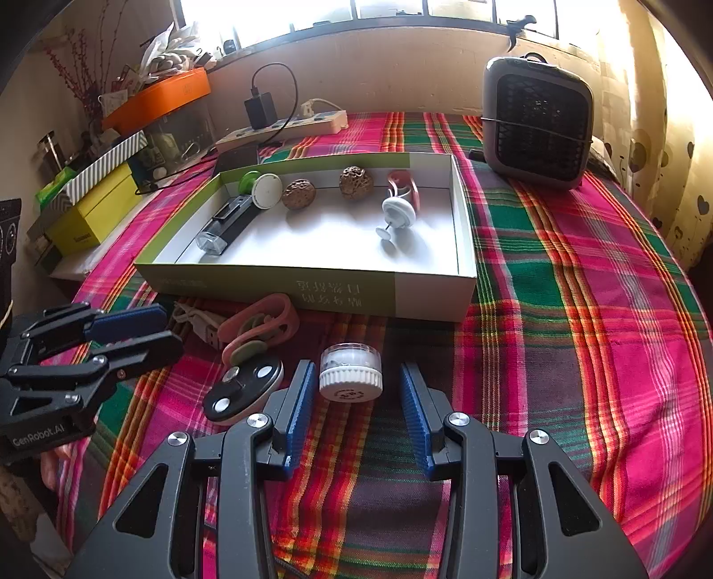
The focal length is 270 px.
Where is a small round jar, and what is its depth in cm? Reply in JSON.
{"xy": [350, 369], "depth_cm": 10.7}
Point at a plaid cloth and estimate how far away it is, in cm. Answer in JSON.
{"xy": [583, 338], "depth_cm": 11.8}
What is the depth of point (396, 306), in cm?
13.5
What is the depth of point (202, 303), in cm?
17.7
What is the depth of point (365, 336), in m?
0.144
